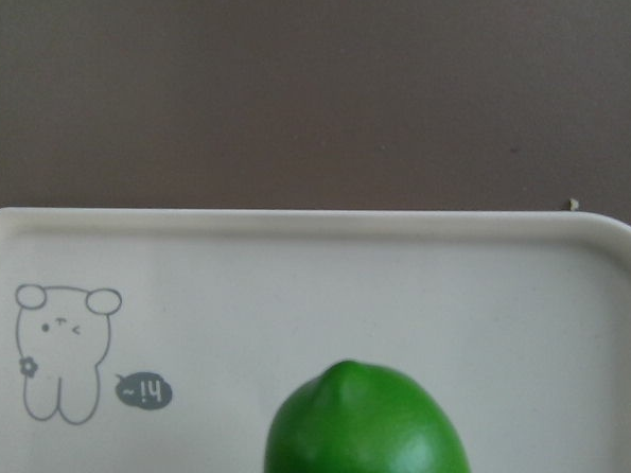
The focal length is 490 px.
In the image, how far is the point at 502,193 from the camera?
183 millimetres

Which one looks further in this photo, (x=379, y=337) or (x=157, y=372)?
(x=157, y=372)

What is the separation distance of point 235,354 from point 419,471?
10.2cm

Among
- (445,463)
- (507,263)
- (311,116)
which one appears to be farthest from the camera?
(311,116)

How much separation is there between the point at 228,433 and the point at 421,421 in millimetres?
100

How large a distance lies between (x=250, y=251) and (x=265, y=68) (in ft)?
0.263

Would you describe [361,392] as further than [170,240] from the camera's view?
No

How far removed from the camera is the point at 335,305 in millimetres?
196

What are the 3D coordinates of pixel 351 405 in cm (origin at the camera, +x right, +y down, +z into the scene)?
(1.0, 4.5, 13.0)

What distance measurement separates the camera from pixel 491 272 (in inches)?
7.09

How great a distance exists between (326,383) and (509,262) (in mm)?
86

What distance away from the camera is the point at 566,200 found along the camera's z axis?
17.7cm

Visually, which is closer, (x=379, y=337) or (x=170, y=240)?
(x=379, y=337)

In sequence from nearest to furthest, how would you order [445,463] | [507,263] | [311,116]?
1. [445,463]
2. [507,263]
3. [311,116]

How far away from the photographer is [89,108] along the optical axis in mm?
238

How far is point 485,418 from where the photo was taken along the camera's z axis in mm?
177

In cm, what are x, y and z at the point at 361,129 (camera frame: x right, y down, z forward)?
(1.9, -4.4, 20.0)

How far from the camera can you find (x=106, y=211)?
22.1 centimetres

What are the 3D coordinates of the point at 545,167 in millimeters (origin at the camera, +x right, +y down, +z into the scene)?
(85, -26, 179)

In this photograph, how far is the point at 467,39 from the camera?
191mm

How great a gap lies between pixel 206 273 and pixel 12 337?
107mm

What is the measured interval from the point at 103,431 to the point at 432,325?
0.153 metres

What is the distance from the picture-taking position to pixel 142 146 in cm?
22.8
